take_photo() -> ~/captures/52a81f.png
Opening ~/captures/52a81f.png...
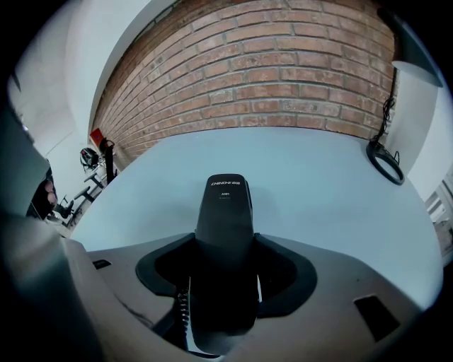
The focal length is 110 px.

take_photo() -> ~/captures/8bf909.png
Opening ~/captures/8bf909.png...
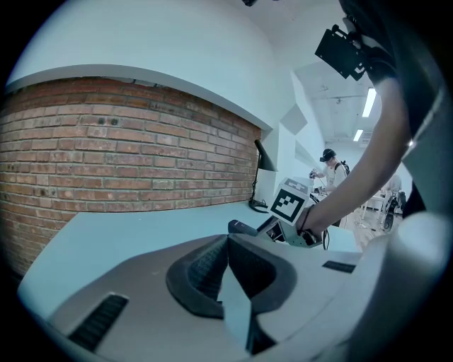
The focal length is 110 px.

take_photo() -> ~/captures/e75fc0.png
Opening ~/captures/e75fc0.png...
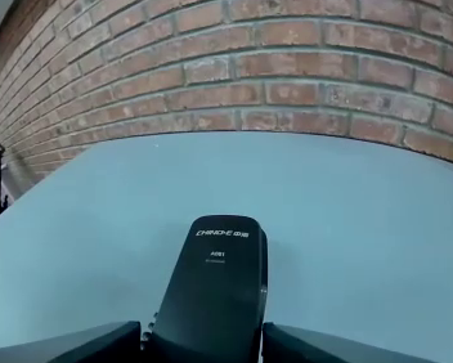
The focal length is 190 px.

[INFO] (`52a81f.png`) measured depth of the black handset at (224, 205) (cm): 10.6
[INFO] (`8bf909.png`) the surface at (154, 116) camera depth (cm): 44.1
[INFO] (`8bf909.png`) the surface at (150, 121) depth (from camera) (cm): 43.4
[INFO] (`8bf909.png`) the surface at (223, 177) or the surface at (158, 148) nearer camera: surface at (158, 148)
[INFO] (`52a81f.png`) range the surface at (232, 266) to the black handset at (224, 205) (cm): 5.9
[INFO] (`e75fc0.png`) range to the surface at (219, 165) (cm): 34.1
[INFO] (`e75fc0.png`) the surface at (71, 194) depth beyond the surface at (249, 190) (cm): 5.9
